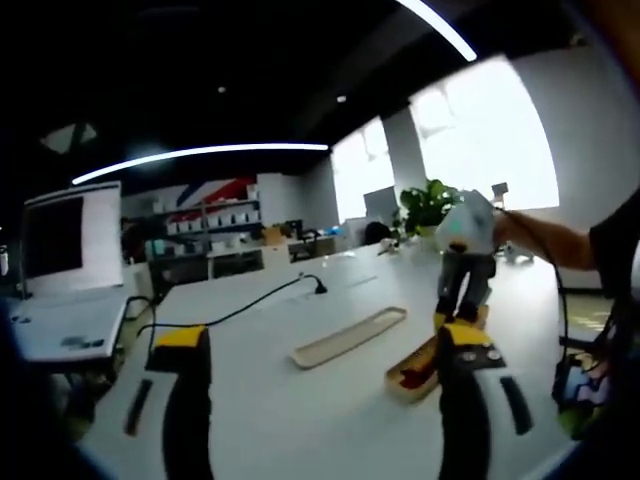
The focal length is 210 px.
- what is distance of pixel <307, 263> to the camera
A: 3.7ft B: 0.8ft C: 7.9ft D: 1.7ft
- A: 3.7ft
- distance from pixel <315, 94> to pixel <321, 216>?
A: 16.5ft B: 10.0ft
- B: 10.0ft
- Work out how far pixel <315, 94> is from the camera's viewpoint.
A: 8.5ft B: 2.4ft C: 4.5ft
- A: 8.5ft
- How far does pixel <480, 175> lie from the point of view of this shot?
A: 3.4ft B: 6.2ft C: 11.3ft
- B: 6.2ft
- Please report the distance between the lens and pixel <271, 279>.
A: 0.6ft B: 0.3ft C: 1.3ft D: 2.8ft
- D: 2.8ft
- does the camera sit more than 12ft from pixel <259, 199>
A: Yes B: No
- A: Yes
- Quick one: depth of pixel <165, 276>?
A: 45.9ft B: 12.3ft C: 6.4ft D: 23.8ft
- B: 12.3ft
